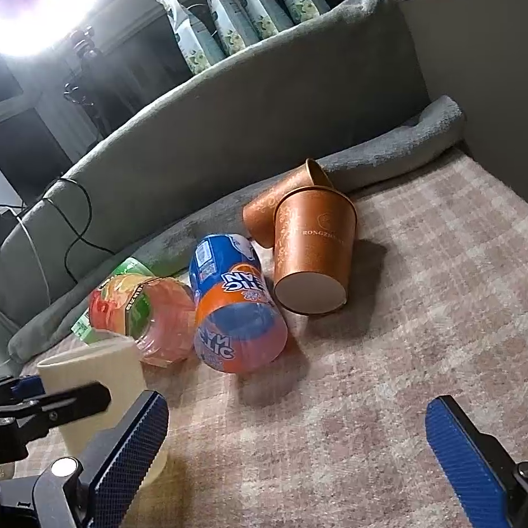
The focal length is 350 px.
The width across the cup near 315,222 works out to 2.2 in.
Based on the photo, the length of the cup near 315,222 is estimated at 4.0 in.
The distance from the camera to the cup near 315,222 is 9.7 in.
